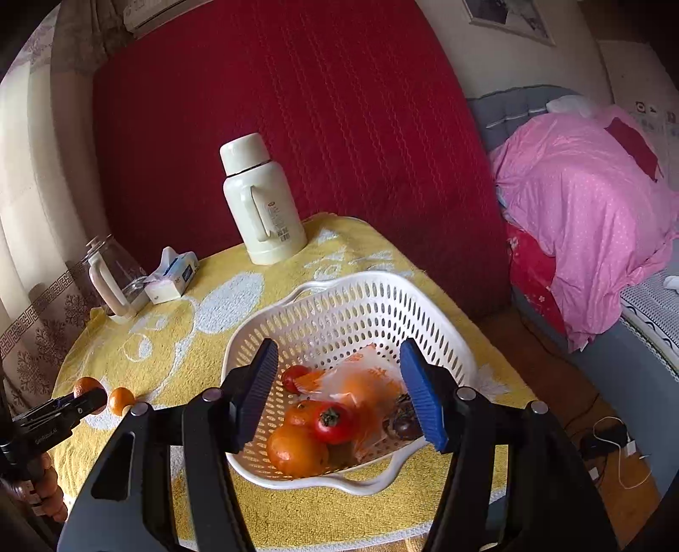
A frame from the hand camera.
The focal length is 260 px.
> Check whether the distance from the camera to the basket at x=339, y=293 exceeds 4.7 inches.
Yes.
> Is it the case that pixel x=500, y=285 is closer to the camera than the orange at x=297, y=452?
No.
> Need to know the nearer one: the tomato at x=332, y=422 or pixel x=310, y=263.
The tomato at x=332, y=422.
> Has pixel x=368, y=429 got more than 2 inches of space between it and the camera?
Yes.
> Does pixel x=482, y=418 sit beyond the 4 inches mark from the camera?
No.
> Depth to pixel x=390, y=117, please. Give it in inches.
34.4 inches.
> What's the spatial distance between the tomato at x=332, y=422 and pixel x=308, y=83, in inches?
43.4 inches.
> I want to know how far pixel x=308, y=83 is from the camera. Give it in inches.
32.3 inches.
